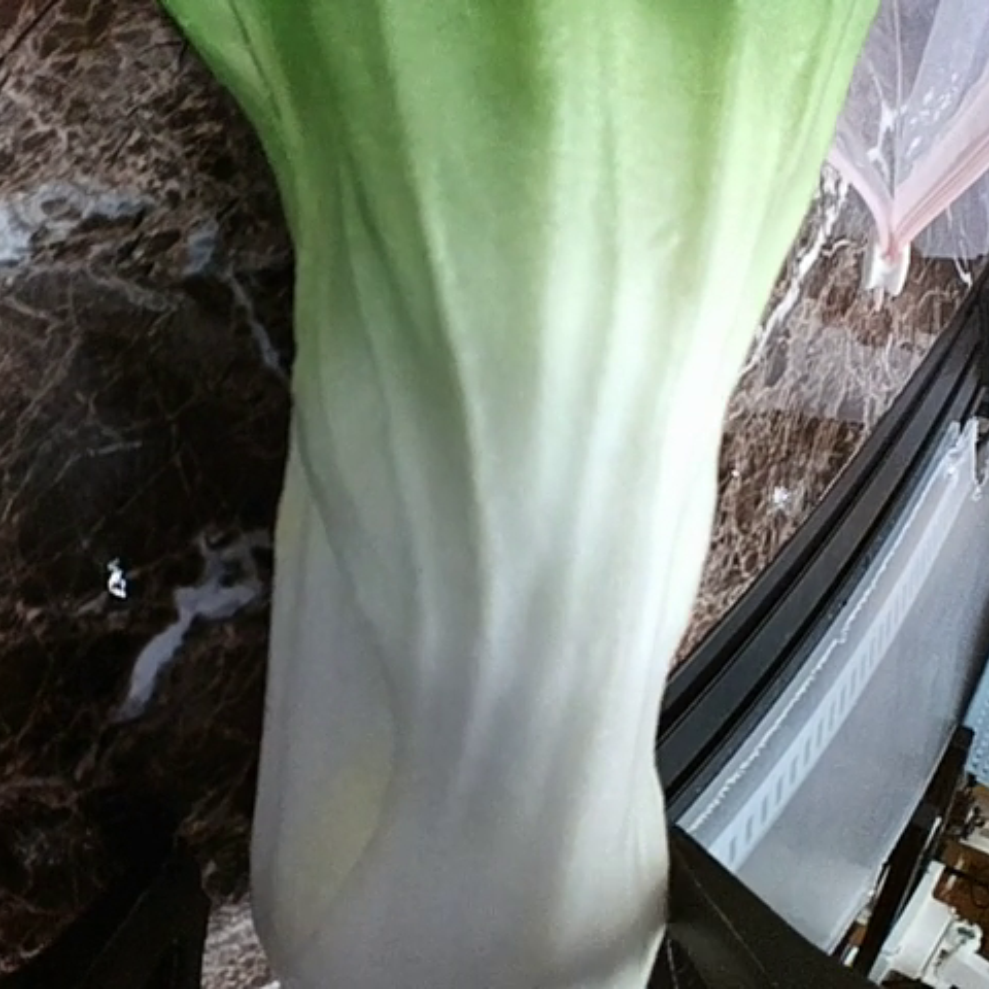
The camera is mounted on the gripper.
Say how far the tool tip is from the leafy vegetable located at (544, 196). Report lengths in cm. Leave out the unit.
8.9
